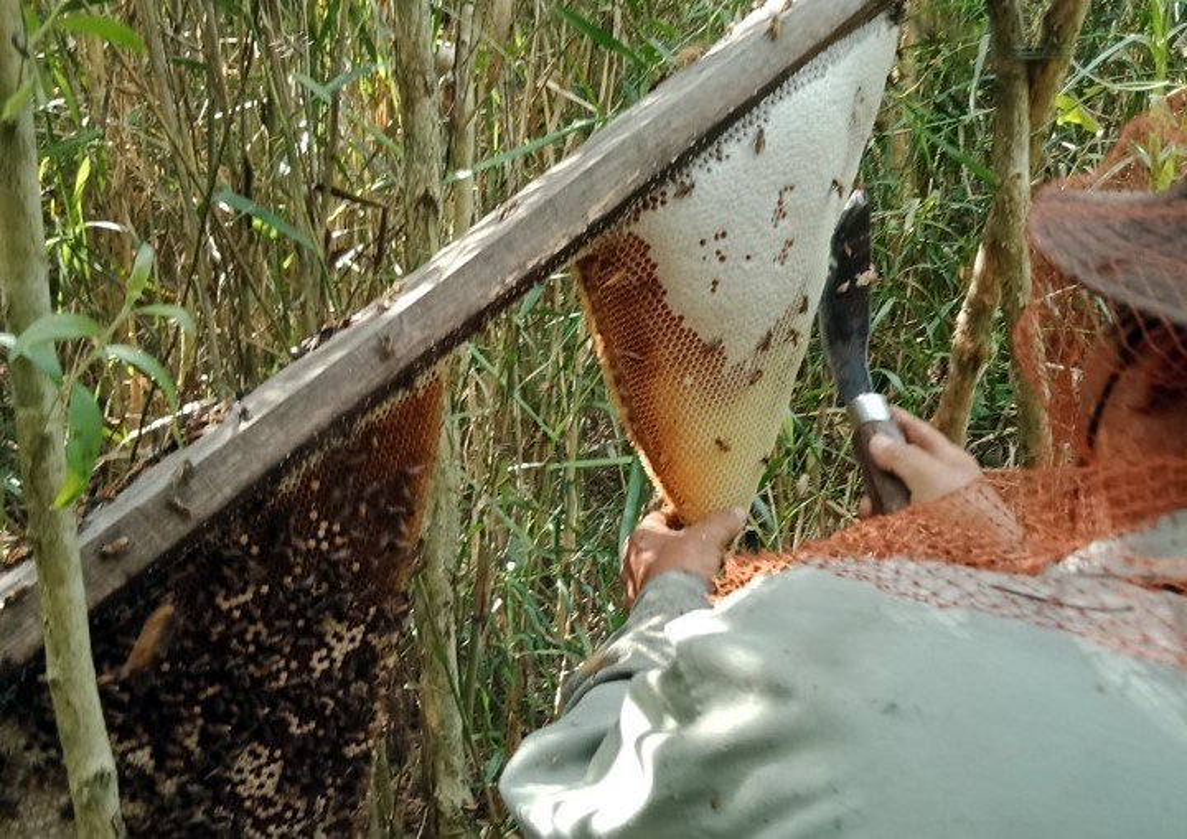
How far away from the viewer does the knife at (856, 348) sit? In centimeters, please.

154.4 cm.

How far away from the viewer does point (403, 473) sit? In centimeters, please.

140.1 cm.

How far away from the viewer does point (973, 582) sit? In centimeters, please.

110.8 cm.

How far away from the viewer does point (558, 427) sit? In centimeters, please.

193.4 cm.

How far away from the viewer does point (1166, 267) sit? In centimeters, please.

115.0 cm.

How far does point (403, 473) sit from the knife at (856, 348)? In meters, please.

It's about 0.383 m.

